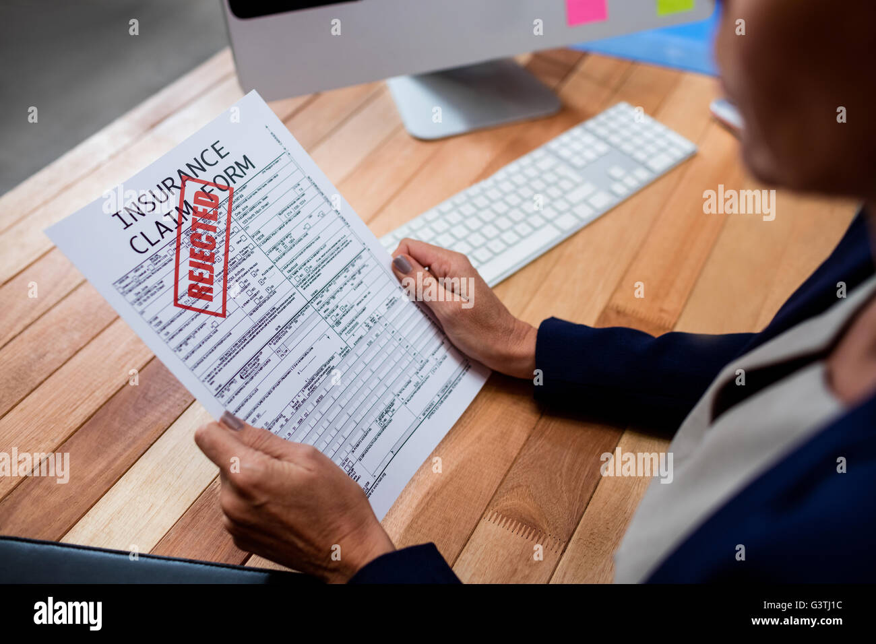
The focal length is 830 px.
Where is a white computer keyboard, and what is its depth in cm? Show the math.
Location: (551, 192)
Opposite edges: (388, 250), (677, 134)
Apparent span = √((677 − 388)² + (250 − 134)²) = 311 px
True span ≈ 31.0 cm
Depth = focal length × true span / apparent span = 830 × 31.0 / 311 = 82.7 cm
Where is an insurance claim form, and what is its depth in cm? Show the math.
Location: (274, 299)
Opposite edges: (134, 176), (435, 442)
Apparent span = √((435 − 134)² + (442 − 176)²) = 402 px
True span ≈ 29.1 cm
Depth = focal length × true span / apparent span = 830 × 29.1 / 402 = 60.1 cm
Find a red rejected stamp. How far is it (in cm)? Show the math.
Location: (203, 249)
Opposite edges: (200, 312), (207, 182)
Apparent span = √((207 − 200)² + (312 − 182)²) = 130 px
True span ≈ 9.0 cm
Depth = focal length × true span / apparent span = 830 × 9.0 / 130 = 57.5 cm
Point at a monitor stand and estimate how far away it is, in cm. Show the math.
Location: (470, 99)
Opposite edges: (396, 104), (552, 92)
Apparent span = √((552 − 396)² + (104 − 92)²) = 156 px
True span ≈ 17.8 cm
Depth = focal length × true span / apparent span = 830 × 17.8 / 156 = 94.7 cm
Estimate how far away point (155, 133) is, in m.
0.874
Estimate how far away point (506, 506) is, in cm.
61.6
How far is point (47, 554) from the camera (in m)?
0.569
